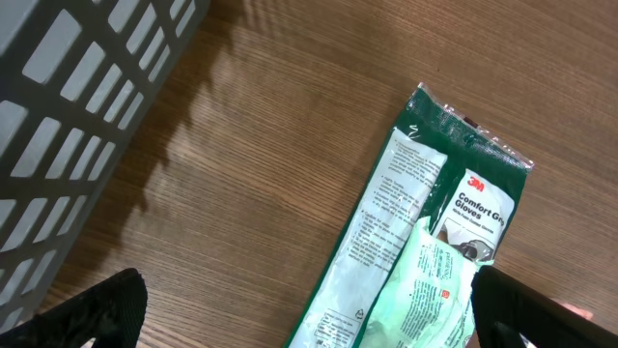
Since the packet located at [447, 175] won't move, the grid located at [91, 51] must go to the right in the image to meet it.
For the packet located at [447, 175] versus the grid located at [91, 51] in the camera frame, the vertical direction is down.
the depth move for the grid located at [91, 51] to reach the packet located at [447, 175], relative to the camera, is farther
